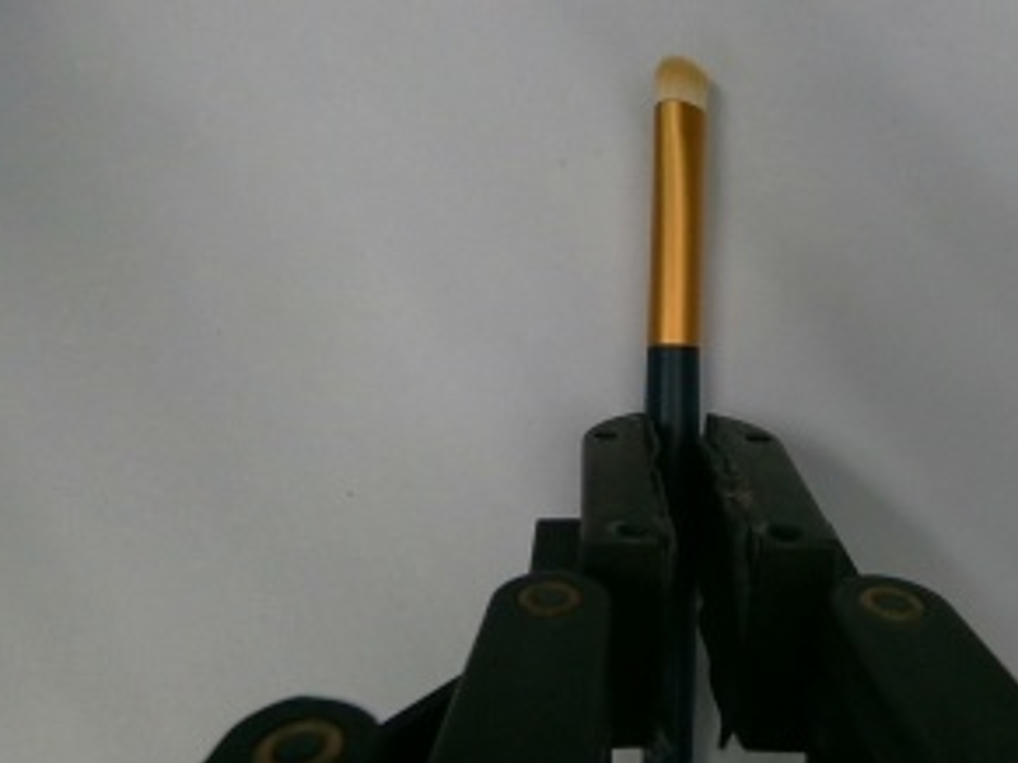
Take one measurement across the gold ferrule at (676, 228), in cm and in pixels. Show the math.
Actual size ≈ 3.6 cm
Edges: (673, 345), (681, 104)
Apparent size = √((681 - 673)² + (345 - 104)²) = 241 px
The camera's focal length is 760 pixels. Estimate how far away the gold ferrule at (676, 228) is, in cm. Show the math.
Depth = focal length × actual size / apparent size = 760 × 3.6 / 241 = 11.4 cm
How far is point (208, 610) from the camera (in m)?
0.119
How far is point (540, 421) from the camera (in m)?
0.117
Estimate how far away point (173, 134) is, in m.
0.127
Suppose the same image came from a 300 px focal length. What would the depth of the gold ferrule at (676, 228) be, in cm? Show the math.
Depth = focal length × actual size / apparent size = 300 × 3.6 / 241 = 4.5 cm
